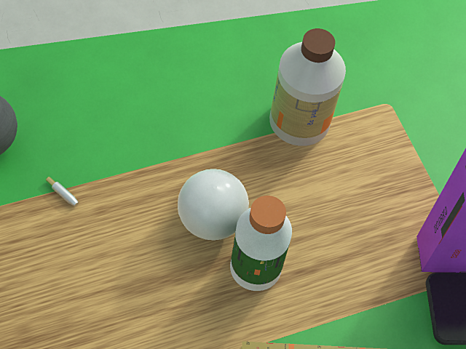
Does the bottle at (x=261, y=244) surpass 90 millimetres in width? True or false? false
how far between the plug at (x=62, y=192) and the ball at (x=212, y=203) about 156 millimetres
